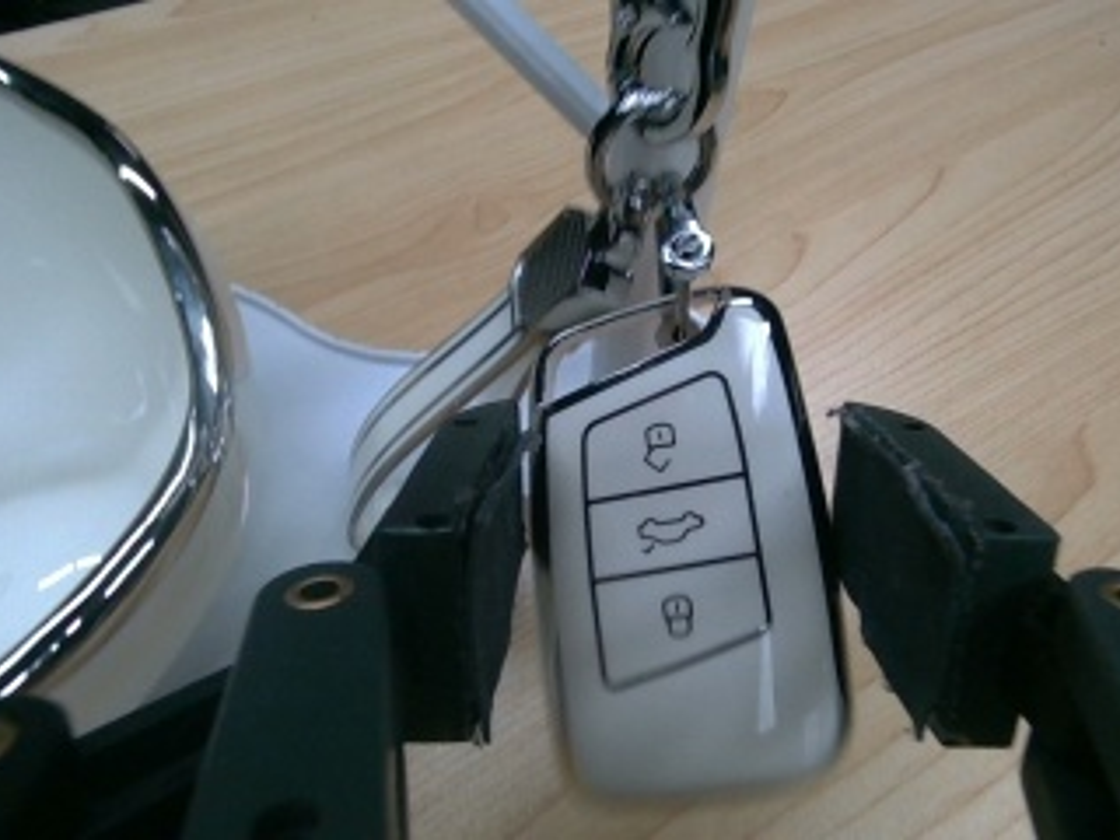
**Question:** Ignore everything else; how wide is the car key fob?
**Answer:** 36 millimetres

**Question:** The car key fob — real length?
**Answer:** 61 millimetres

**Question:** The car key fob is how far from the camera?
**Answer:** 94 millimetres

